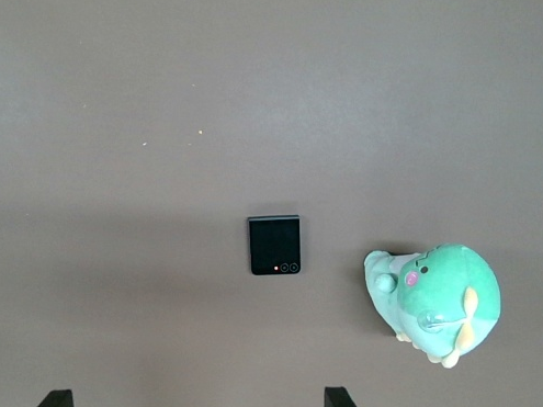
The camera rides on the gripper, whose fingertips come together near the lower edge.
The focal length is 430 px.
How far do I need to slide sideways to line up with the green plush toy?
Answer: Right 23.3 centimeters.
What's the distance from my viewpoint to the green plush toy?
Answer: 44.0 centimeters.
